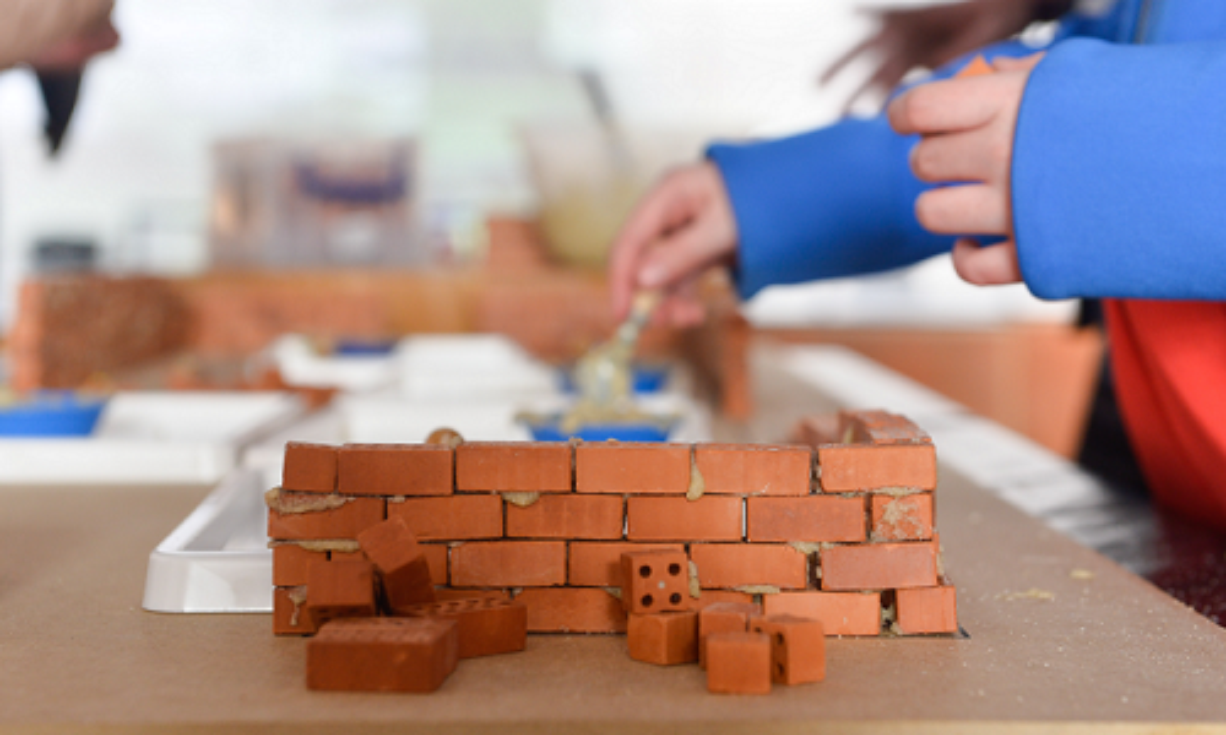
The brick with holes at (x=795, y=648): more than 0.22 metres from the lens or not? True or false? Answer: true
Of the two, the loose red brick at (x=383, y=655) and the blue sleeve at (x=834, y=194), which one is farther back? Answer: the blue sleeve
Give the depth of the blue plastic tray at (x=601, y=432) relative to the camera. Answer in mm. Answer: 566 millimetres
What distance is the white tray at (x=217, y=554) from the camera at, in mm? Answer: 417 millimetres
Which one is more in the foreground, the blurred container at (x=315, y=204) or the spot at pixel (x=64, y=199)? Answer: the blurred container at (x=315, y=204)
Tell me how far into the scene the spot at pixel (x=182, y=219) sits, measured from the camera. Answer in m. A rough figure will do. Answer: 1.46 metres
